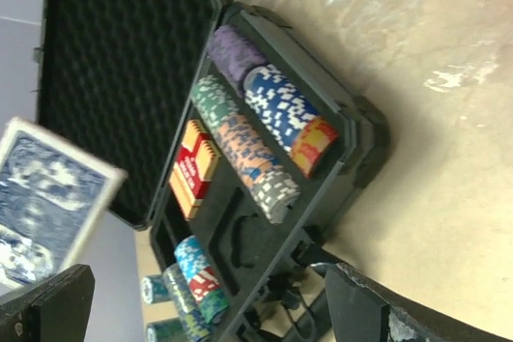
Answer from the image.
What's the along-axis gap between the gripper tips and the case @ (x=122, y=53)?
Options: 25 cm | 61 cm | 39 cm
39 cm
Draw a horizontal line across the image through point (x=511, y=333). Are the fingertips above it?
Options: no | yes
yes
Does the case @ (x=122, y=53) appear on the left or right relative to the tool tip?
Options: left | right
left
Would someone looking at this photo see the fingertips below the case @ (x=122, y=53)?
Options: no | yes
yes
